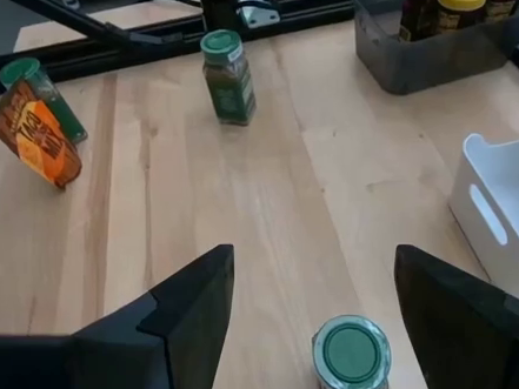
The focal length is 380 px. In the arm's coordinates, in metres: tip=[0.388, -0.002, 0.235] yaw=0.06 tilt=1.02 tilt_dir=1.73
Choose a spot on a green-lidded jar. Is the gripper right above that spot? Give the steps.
Green-lidded jar: at (351, 356)
Spot straight below the gripper: (333, 368)
Error right in the picture ≈ 0.011 m
Error up in the picture ≈ 0.006 m
Picture right, in the arm's axes = (cos(yaw), sin(yaw)) = (cos(0.06), sin(0.06)) = (0.998, 0.060)
Picture up, in the arm's axes = (-sin(yaw), cos(yaw)) = (-0.060, 0.998)
Move = error right * picture right + error up * picture up = 0.011 * (0.998, 0.060) + 0.006 * (-0.060, 0.998) = (0.011, 0.007) m
Target = tip + move = (0.388, -0.002) + (0.011, 0.007) = (0.399, 0.005) m
Distance to move = sqrt(0.011^2 + 0.007^2) = 0.013 m
Lined up (within 0.02 m)? 0.013 < 0.02, so yes
